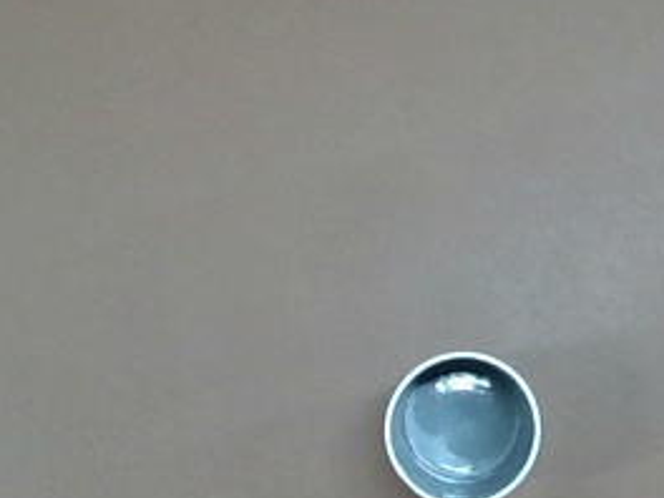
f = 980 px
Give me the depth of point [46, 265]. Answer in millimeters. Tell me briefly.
Point [46, 265] is at a depth of 648 mm.

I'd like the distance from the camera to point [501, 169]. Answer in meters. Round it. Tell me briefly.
From where the picture was taken, point [501, 169] is about 0.61 m away.

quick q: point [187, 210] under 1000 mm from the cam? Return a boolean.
true

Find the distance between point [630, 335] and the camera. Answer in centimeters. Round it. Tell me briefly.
From where the picture was taken, point [630, 335] is about 59 cm away.

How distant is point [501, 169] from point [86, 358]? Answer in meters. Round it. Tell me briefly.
The estimated distance from point [501, 169] to point [86, 358] is 0.29 m.

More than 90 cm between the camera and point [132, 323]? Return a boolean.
false

